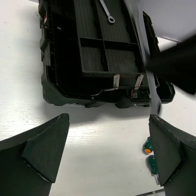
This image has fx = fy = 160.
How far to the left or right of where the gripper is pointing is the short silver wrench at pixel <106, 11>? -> For the fingers to line up with the short silver wrench at pixel <106, 11>, the hand should shift 18 mm to the left.
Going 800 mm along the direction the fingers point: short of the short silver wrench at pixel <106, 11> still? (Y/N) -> N
